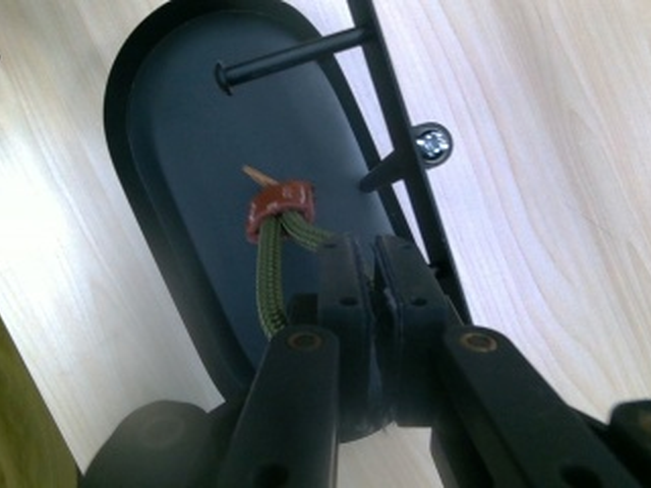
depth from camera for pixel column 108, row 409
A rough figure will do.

about 32 cm

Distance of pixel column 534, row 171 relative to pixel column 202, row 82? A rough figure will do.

about 23 cm

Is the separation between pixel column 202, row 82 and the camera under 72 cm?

yes

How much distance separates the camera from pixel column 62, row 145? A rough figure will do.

about 30 cm

